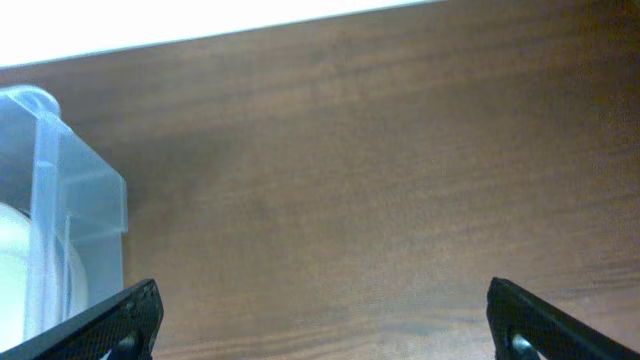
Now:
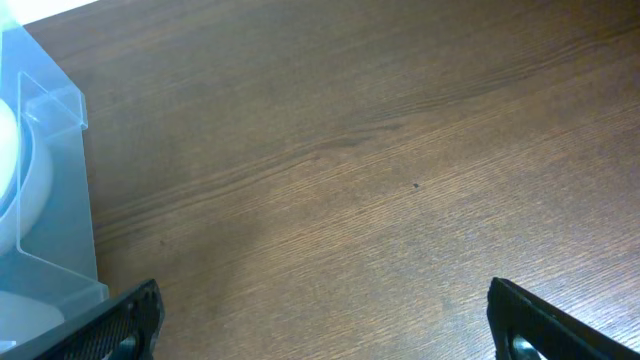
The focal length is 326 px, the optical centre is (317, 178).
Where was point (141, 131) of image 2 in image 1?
[188, 252]
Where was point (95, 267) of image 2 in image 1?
out of view
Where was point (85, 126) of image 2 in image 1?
[125, 232]
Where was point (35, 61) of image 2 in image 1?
[85, 177]
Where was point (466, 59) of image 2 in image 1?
[562, 245]
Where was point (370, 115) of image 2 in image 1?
[447, 297]
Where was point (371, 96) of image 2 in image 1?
[451, 271]
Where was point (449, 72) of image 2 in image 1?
[541, 258]
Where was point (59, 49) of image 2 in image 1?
[102, 106]
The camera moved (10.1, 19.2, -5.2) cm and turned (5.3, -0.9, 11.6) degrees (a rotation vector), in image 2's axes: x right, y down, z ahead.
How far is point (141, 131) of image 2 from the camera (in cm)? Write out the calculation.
Match in image 1: (188, 252)
Lens distortion: small
With the camera's turn undone = (188, 252) rotated by (-5.3, 0.9, -11.6) degrees = (211, 309)
Shift in y = 309 - 131 = 178 px
Pixels from centre = 309 - 178 = 131 px
Depth = (focal length × move down - pixels from centre × move ahead) / shift = (326 × 19.2 - 131 × (-5.2)) / 178 = (6259.2 - (-681.2)) / 178 = 6940.4 / 178 = 39.0 cm
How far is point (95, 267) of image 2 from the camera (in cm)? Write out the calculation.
Match in image 1: out of view, so can't triangulate
Depth ≈ 31.6 cm
